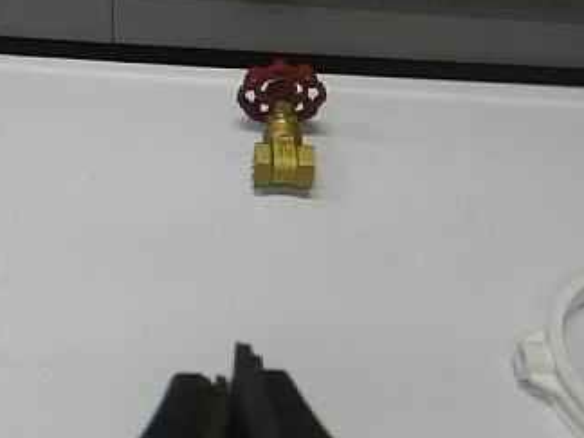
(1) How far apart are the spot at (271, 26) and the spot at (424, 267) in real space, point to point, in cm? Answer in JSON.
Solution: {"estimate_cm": 19.7}
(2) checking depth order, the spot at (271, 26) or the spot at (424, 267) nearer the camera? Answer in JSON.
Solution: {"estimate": "spot at (424, 267)"}
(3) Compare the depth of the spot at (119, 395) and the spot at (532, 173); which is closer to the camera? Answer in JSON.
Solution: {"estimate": "spot at (119, 395)"}
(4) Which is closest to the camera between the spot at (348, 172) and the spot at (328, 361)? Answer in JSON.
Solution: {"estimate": "spot at (328, 361)"}
